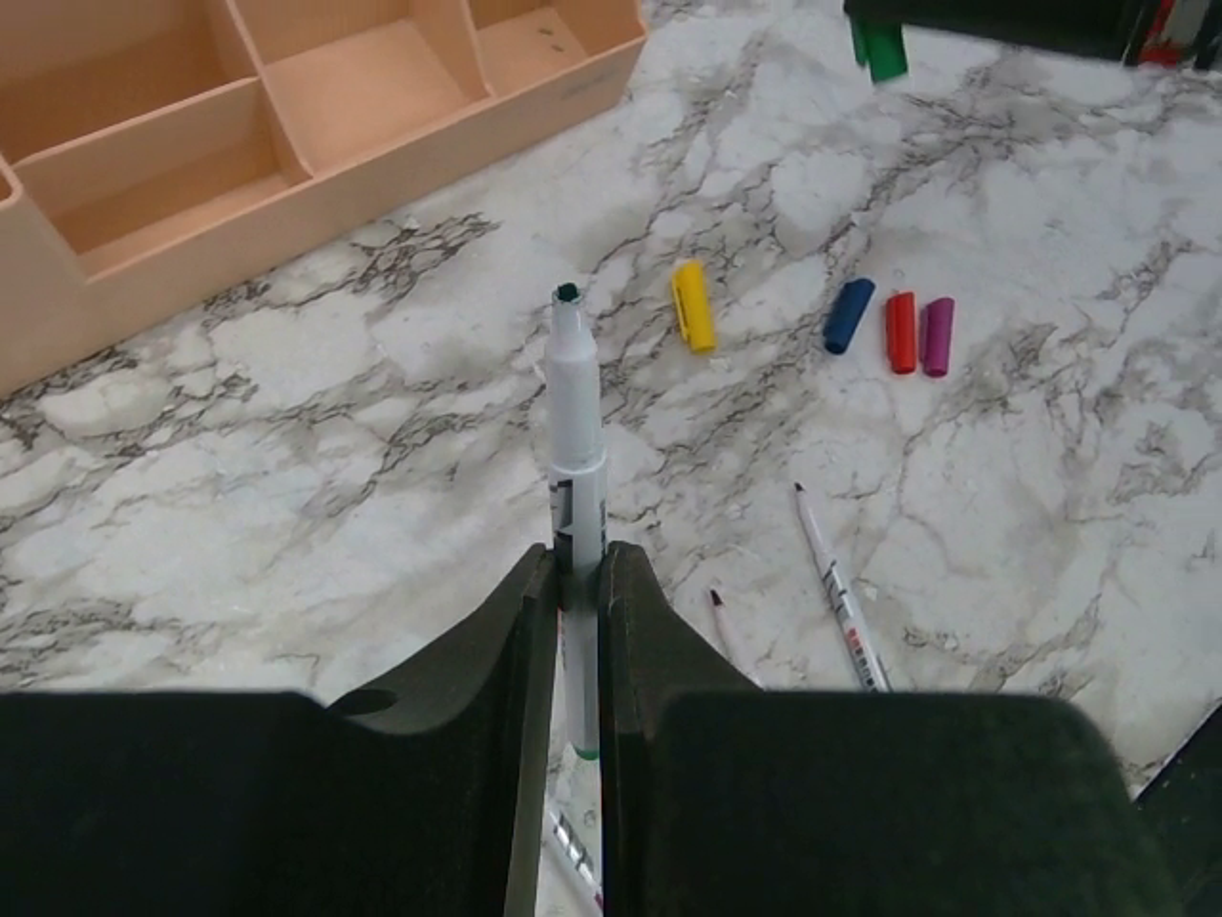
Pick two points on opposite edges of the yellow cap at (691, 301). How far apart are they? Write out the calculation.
True size ~ 4.3 cm
Edges: (684, 263), (701, 353)
Size in the image = sqrt((701 - 684)**2 + (353 - 263)**2) = 92 px
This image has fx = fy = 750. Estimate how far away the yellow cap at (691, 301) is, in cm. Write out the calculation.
Depth = focal length * true size / size in the image = 750 * 4.3 / 92 = 35.1 cm
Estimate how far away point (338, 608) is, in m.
0.270
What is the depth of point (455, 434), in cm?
29.9
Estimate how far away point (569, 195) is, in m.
0.341
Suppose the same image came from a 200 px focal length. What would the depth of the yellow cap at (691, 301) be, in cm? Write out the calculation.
Depth = focal length * true size / size in the image = 200 * 4.3 / 92 = 9.3 cm
